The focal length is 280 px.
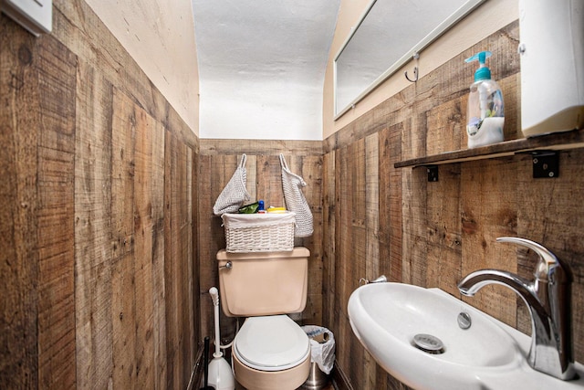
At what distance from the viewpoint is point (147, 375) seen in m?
0.88

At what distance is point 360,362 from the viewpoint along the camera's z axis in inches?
54.5

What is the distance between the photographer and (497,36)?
671 mm

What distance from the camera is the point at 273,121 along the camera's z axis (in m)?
2.07

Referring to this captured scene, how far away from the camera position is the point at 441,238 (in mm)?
871

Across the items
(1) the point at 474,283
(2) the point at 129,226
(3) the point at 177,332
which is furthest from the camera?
(3) the point at 177,332

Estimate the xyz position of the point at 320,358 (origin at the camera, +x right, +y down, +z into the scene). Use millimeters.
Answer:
(179, 1017, 1735)

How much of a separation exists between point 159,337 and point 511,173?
120cm

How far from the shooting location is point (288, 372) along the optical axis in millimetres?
1290

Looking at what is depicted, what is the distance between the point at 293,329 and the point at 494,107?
4.66 ft

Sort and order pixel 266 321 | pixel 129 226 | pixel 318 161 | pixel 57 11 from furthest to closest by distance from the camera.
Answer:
pixel 318 161 → pixel 266 321 → pixel 129 226 → pixel 57 11

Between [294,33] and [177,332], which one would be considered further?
[294,33]

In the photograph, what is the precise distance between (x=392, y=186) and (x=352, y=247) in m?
0.53

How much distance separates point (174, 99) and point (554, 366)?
149 cm

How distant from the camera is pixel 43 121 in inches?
17.5

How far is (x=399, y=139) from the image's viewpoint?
109 centimetres

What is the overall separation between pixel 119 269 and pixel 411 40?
1.17m

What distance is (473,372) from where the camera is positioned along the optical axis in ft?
1.55

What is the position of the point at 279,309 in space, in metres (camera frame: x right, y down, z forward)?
(-0.08, 0.73, 1.78)

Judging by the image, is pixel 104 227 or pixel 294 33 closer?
pixel 104 227

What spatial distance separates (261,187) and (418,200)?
1.23 m

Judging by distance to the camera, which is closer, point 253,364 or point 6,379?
point 6,379

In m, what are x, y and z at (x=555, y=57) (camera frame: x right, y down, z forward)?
(0.42, -0.22, 0.44)
